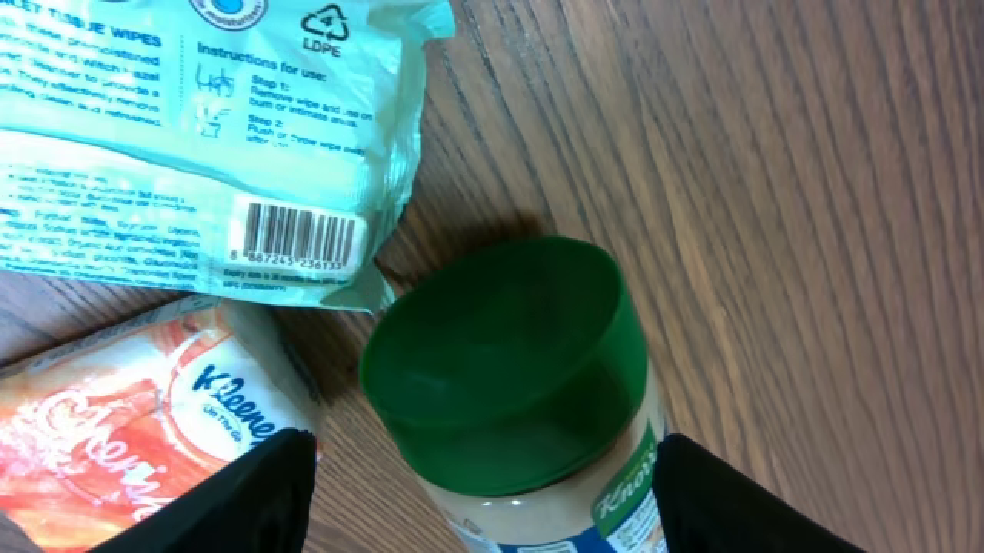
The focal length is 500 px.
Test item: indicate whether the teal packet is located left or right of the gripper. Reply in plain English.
Relative to the gripper, the teal packet is on the left.
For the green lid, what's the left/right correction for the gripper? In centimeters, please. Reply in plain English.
The side offset from the fingertips to the green lid works out to 0.3 cm to the right.
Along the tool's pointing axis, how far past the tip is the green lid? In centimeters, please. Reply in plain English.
Counting only the direction the gripper points, the green lid is ahead of the jaw tips by 1.6 cm.
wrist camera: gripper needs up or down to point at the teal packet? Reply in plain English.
The gripper, to aim squarely at the teal packet, must move in the image up.
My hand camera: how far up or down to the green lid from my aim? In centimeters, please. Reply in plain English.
On the wrist cam picture, the green lid is away from where the fingers aim, vertically, by 0.9 cm up.
